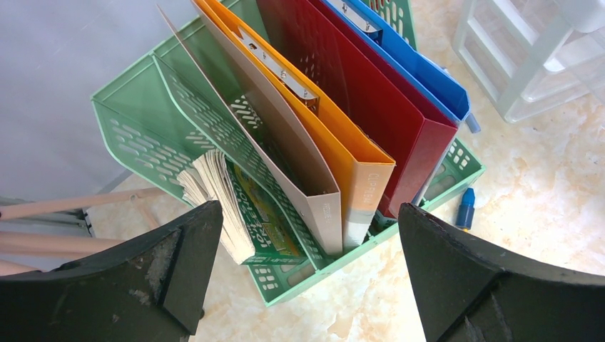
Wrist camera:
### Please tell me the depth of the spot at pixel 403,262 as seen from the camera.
44.7 cm

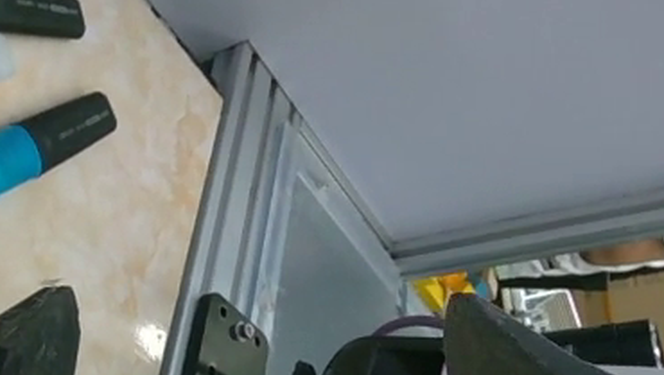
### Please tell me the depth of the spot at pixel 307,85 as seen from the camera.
64.2 cm

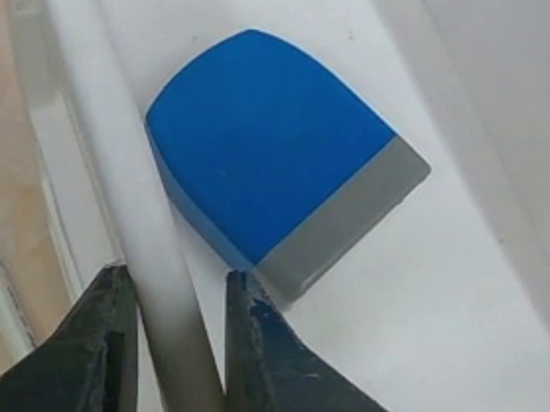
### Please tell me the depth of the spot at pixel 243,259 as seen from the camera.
17.5 cm

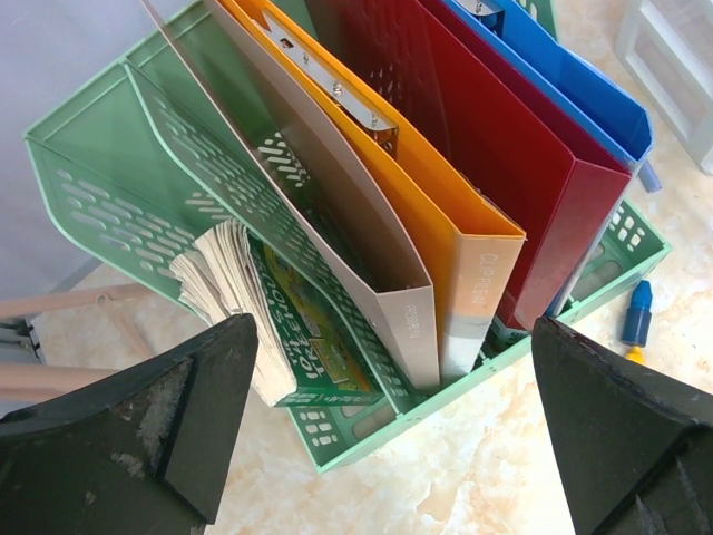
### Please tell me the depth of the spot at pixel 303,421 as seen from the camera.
41.5 cm

